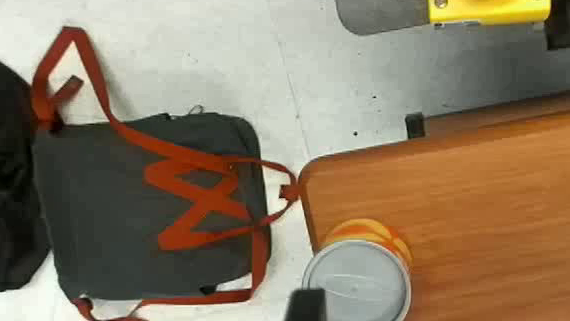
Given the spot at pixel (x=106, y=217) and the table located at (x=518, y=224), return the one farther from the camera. the spot at pixel (x=106, y=217)
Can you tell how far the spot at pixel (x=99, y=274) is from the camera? 127 centimeters
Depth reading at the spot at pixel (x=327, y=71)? 125 centimeters
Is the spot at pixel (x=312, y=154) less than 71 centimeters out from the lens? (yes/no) no
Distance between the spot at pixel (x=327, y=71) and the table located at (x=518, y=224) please 81 centimeters
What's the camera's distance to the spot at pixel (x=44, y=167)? 127 centimeters
